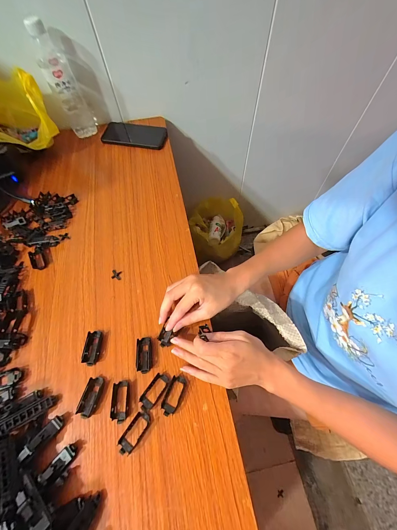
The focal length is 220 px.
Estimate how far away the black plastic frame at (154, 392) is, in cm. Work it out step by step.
Opposite edges: (167, 374), (142, 409)
Physical span ≈ 6.1 cm
Apparent span = √((167 − 142)² + (409 − 374)²) = 43 px
Depth = focal length × physical span / apparent span = 220 × 6.1 / 43 = 31.2 cm
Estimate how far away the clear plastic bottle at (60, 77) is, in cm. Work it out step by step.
Opposite edges: (29, 16), (90, 136)
Physical span ≈ 31.9 cm
Apparent span = √((90 − 29)² + (136 − 16)²) = 135 px
Depth = focal length × physical span / apparent span = 220 × 31.9 / 135 = 52.0 cm
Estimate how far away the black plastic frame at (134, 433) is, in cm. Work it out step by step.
Opposite edges: (148, 413), (120, 453)
Physical span ≈ 6.6 cm
Apparent span = √((148 − 120)² + (453 − 413)²) = 49 px
Depth = focal length × physical span / apparent span = 220 × 6.6 / 49 = 29.6 cm
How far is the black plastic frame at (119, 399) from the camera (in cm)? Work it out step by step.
Opposite edges: (122, 380), (118, 423)
Physical span ≈ 6.1 cm
Apparent span = √((122 − 118)² + (423 − 380)²) = 43 px
Depth = focal length × physical span / apparent span = 220 × 6.1 / 43 = 31.2 cm
